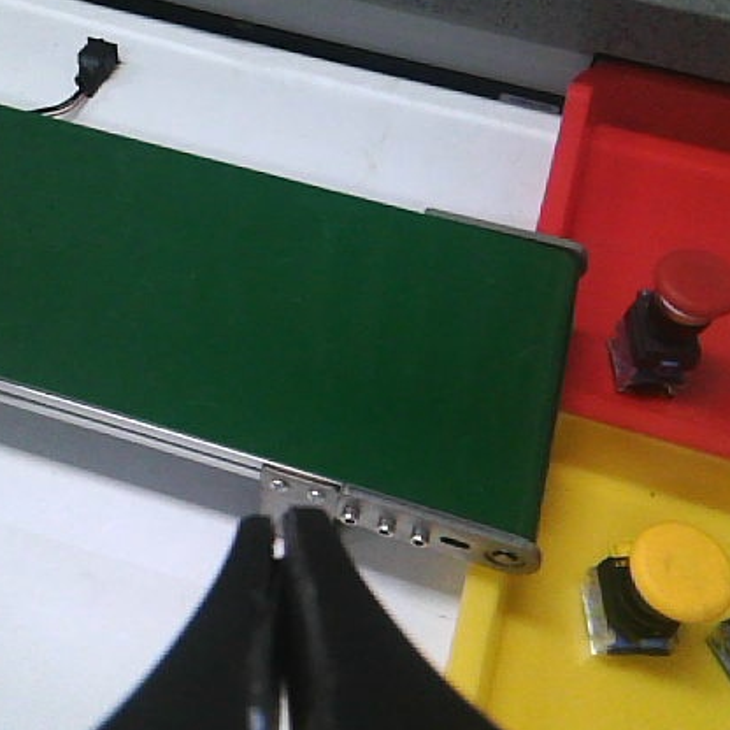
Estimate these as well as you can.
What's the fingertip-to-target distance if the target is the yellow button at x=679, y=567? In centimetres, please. 25.0 centimetres
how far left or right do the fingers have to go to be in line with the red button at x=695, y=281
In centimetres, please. right by 17.8 centimetres
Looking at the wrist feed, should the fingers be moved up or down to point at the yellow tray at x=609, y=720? down
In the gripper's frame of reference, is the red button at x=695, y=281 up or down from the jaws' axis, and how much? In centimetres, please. down by 3.7 centimetres
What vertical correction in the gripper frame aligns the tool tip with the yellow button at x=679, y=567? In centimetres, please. down by 11.6 centimetres
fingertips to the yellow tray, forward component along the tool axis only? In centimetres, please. 18.2 centimetres
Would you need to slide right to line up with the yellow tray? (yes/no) yes
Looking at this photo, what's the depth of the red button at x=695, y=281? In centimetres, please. 38.3 centimetres
